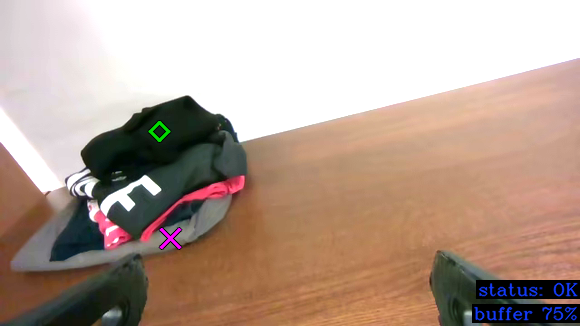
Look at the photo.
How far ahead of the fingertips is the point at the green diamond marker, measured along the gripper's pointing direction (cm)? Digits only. 29.7
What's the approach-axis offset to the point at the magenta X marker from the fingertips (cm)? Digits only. 21.6
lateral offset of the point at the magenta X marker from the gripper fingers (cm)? 15.0 left
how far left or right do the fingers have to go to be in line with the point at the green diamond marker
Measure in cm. 17.4 left
